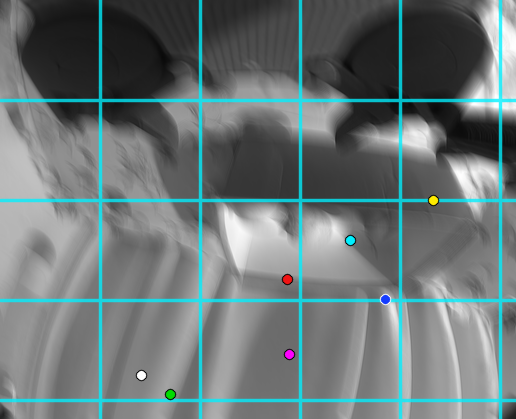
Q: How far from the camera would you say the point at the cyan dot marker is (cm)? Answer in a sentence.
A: From where the picture was taken, the point at the cyan dot marker is about 40.5 cm away.
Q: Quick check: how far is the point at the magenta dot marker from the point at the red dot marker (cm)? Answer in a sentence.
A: Measured in 3D, the distance from the point at the magenta dot marker to the point at the red dot marker is 18.7 cm.
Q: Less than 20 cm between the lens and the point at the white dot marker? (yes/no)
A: No.
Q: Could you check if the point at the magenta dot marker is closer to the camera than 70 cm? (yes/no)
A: Yes.
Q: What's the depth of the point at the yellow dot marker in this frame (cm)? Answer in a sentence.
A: In camera coordinates, the point at the yellow dot marker has a depth of 19.7 cm.
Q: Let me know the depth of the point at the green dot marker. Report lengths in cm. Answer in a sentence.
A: Seen from the camera, the point at the green dot marker lies at a depth of 33.8 cm.
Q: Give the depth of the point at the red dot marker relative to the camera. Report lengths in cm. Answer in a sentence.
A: Judging by eye, the point at the red dot marker is 36.6 cm from the camera.
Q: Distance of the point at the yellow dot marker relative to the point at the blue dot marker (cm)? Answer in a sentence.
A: A string stretched from the point at the blue dot marker to the point at the yellow dot marker would measure 34.8 cm.
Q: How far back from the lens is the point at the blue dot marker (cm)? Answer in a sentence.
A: The camera depth at the point at the blue dot marker is 44.5 cm.
